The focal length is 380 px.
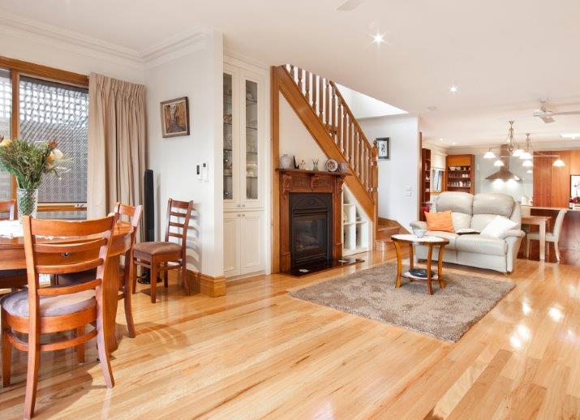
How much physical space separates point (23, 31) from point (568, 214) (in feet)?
27.5

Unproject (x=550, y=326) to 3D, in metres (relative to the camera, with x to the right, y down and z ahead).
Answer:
(2.19, 0.97, 3.06)

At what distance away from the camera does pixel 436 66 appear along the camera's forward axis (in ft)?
14.7

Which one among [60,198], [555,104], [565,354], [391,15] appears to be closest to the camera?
[565,354]

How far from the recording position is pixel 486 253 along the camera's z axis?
4.97 meters

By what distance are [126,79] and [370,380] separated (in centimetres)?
427

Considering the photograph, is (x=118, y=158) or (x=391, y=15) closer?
(x=391, y=15)

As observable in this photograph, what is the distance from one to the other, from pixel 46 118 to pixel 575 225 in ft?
27.2

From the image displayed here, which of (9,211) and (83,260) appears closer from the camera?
(83,260)

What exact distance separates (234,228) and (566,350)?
336cm

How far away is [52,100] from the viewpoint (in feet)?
13.9

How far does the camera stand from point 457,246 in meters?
5.24

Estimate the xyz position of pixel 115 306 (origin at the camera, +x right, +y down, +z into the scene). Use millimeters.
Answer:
(-1141, 628, 2631)

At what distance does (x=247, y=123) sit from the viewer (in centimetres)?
467

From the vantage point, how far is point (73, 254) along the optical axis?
7.19 feet

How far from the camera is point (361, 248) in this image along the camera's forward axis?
6.55 m

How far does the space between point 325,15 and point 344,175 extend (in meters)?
2.79

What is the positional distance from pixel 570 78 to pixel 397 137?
11.1 ft

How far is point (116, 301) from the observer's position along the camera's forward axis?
2.65 meters

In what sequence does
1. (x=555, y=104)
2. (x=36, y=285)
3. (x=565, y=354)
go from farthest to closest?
1. (x=555, y=104)
2. (x=565, y=354)
3. (x=36, y=285)

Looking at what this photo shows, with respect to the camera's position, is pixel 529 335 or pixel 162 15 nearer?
pixel 529 335

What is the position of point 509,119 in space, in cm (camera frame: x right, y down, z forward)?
(443, -183, 719)

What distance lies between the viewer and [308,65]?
4.62 m
